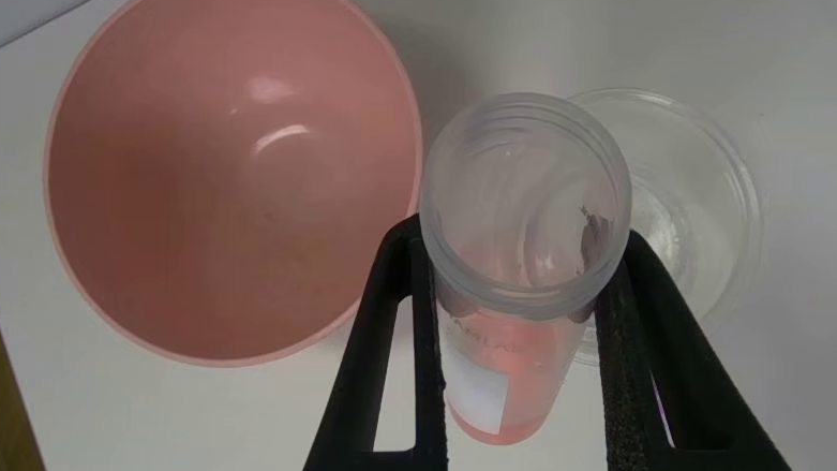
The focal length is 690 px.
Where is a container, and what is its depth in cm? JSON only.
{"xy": [689, 204], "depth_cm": 30.2}
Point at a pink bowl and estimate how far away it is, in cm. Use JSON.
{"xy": [228, 160], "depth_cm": 32.1}
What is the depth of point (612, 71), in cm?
31.1
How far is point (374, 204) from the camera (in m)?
0.312
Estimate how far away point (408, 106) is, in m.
0.244
